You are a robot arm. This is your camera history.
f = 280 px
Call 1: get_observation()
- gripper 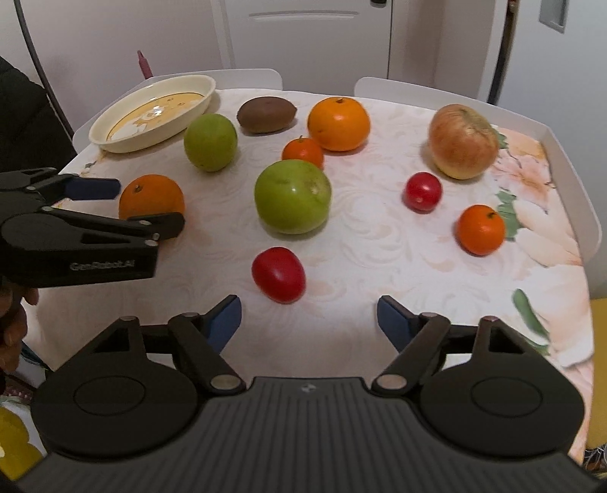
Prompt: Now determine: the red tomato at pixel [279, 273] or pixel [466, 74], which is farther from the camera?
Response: Pixel [466, 74]

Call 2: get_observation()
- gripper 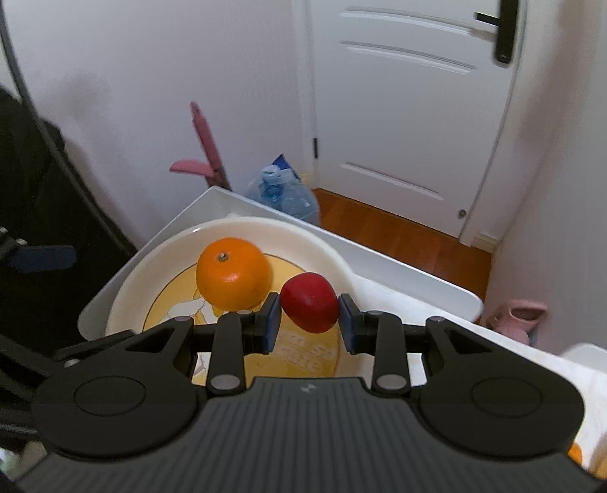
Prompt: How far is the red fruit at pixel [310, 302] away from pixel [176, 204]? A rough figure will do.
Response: 794mm

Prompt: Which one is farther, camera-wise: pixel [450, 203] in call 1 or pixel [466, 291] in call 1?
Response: Pixel [450, 203] in call 1

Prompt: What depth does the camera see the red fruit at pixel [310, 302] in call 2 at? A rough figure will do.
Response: 131mm

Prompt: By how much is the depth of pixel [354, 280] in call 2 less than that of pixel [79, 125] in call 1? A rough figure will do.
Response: 430mm

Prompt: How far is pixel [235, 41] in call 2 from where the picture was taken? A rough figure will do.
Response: 721mm

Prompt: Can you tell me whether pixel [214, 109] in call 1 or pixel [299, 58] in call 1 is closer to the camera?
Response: Pixel [214, 109] in call 1

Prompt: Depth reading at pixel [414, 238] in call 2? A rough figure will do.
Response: 1257mm

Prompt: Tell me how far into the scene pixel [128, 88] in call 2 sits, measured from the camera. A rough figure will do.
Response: 510mm

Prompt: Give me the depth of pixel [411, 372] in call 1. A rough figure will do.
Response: 60mm

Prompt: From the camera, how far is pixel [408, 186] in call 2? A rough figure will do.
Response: 1186mm

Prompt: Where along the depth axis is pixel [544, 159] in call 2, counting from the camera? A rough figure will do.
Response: 708mm

